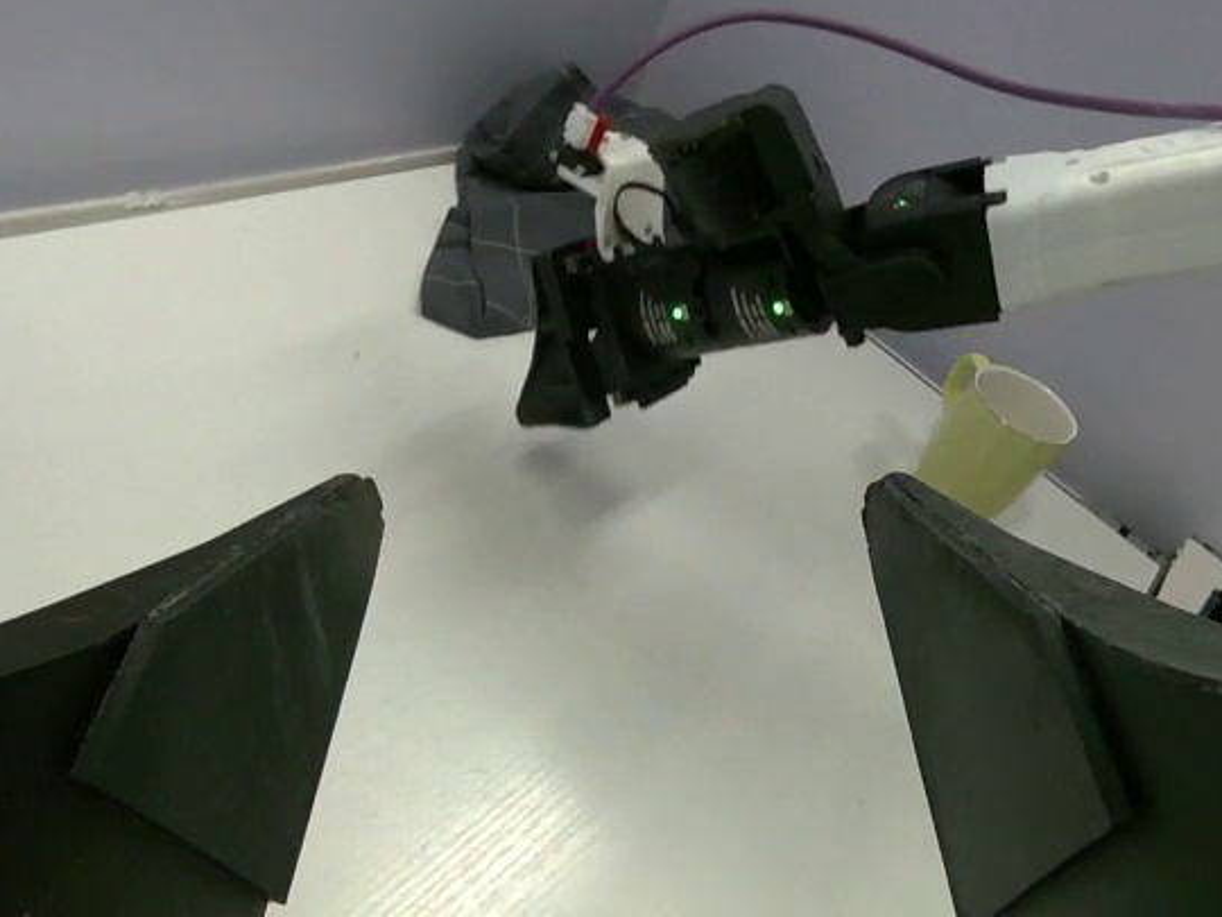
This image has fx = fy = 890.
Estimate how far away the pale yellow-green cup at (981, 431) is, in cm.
62.6
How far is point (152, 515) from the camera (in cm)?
45.6
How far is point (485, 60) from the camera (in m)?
0.831
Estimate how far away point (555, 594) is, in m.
0.511
